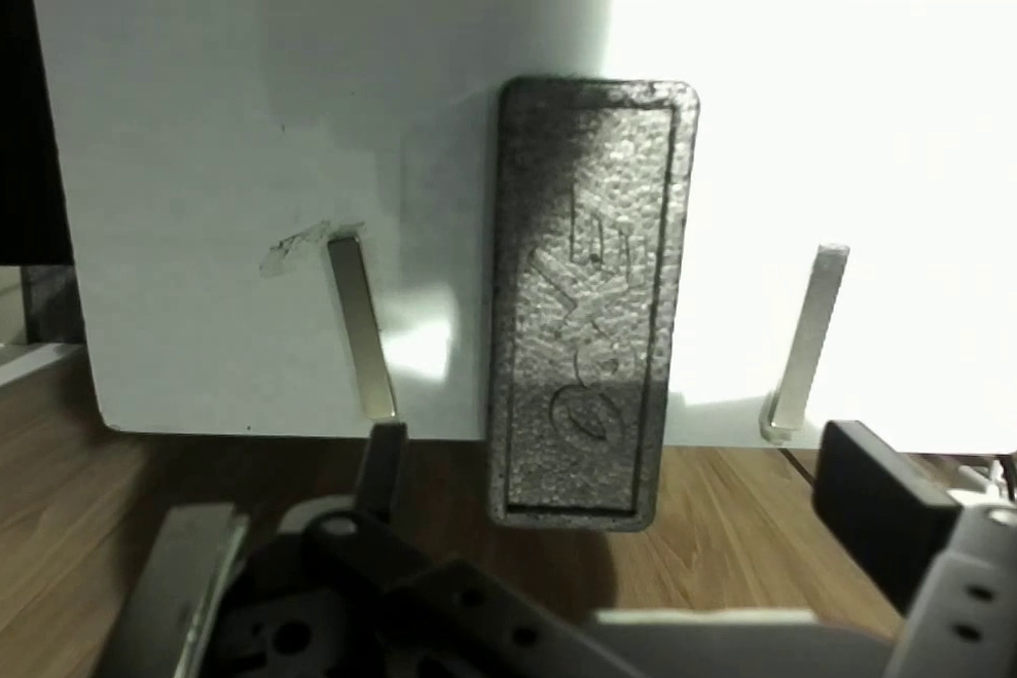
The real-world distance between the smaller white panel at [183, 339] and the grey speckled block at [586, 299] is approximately 138 millimeters.
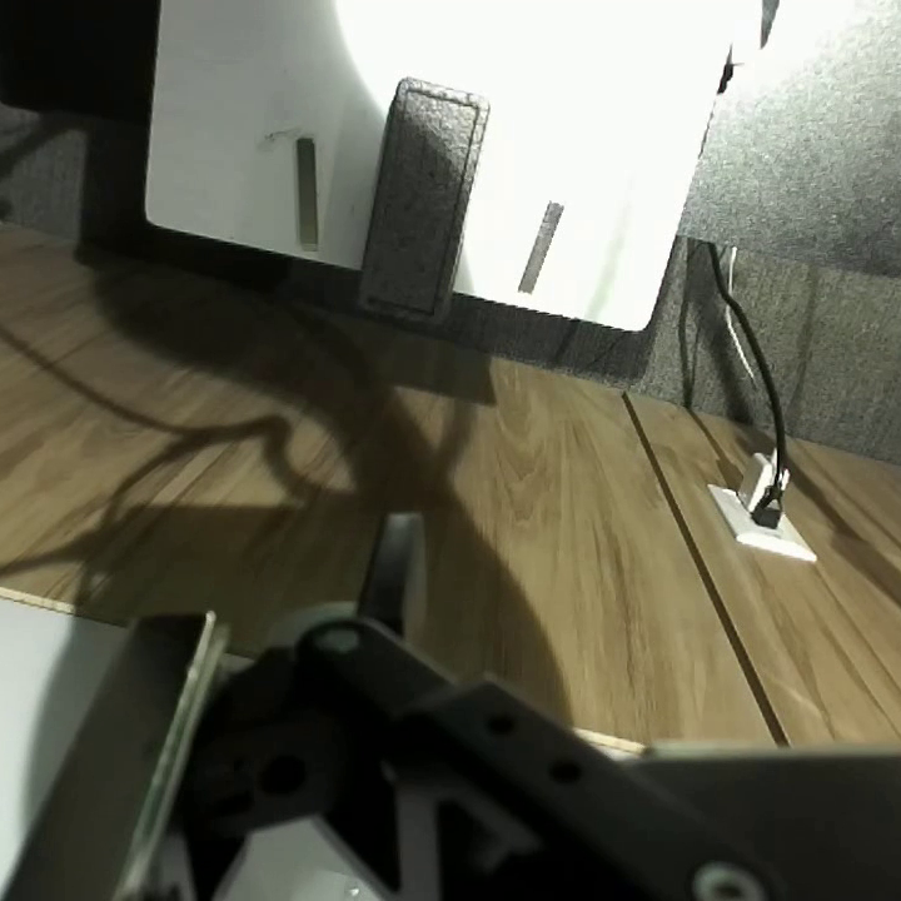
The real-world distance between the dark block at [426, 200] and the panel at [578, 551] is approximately 359 millimeters.
